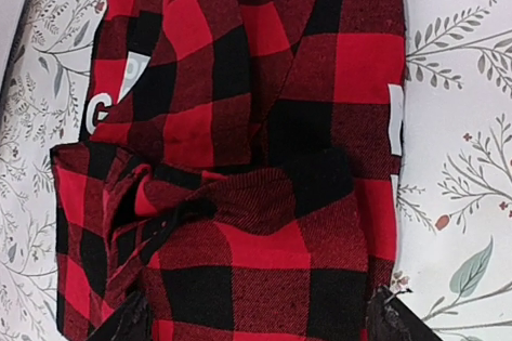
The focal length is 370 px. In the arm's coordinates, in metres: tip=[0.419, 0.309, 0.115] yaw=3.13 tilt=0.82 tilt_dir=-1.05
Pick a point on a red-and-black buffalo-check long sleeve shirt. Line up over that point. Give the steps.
Red-and-black buffalo-check long sleeve shirt: pixel (228, 192)
Where the gripper would land: (339, 265)
Gap right in the image ≈ -0.029 m
Gap up in the image ≈ 0.035 m
Image right, in the arm's axes = (cos(yaw), sin(yaw)) = (cos(3.13), sin(3.13)) = (-1.000, 0.012)
Image up, in the arm's axes = (-sin(yaw), cos(yaw)) = (-0.012, -1.000)
Move = gap right × image right + gap up × image up = -0.029 × (-1.000, 0.012) + 0.035 × (-0.012, -1.000) = (0.029, -0.035) m
Target = tip + move = (0.419, 0.309) + (0.029, -0.035) = (0.448, 0.274) m
Distance to move = √(0.029² + (-0.035)²) = 0.045 m
Lined up already (within 0.02 m)? 0.045 ≥ 0.02, so no
